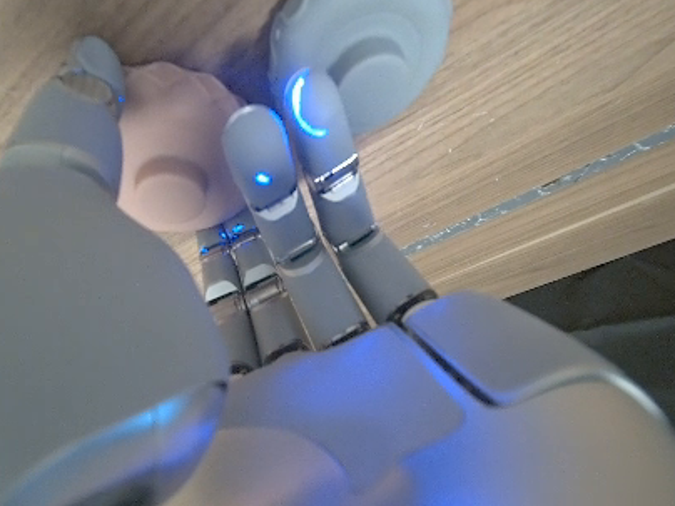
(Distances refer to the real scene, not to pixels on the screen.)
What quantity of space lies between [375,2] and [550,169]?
18.9 cm

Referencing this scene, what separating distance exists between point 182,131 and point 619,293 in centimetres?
51.7

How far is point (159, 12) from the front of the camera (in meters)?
0.106

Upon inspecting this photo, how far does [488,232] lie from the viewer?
318mm

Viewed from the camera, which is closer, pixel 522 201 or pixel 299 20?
pixel 299 20

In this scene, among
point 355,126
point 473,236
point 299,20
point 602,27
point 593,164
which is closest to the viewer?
point 299,20

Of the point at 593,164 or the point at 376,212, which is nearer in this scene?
the point at 376,212

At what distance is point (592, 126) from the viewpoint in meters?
0.230

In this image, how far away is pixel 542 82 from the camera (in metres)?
0.188

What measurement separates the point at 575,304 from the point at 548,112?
1.148ft

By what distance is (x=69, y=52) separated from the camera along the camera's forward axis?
0.095 meters

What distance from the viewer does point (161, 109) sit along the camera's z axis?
0.113 m

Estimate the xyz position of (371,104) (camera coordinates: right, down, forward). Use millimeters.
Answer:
(10, -45, 130)

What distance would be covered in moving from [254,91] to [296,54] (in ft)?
0.091

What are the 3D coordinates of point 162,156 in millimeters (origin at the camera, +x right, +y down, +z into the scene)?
(-59, -30, 119)

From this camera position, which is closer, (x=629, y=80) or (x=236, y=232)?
(x=236, y=232)

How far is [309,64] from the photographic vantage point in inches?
4.73

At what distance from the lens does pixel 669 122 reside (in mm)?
252

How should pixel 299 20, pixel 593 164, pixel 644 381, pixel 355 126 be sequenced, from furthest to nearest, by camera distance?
pixel 644 381
pixel 593 164
pixel 355 126
pixel 299 20

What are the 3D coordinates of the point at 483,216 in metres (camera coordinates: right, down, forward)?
(0.101, -0.023, 0.289)

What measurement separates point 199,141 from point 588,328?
1.622ft

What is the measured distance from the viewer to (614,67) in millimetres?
194

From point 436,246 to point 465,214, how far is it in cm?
3.9
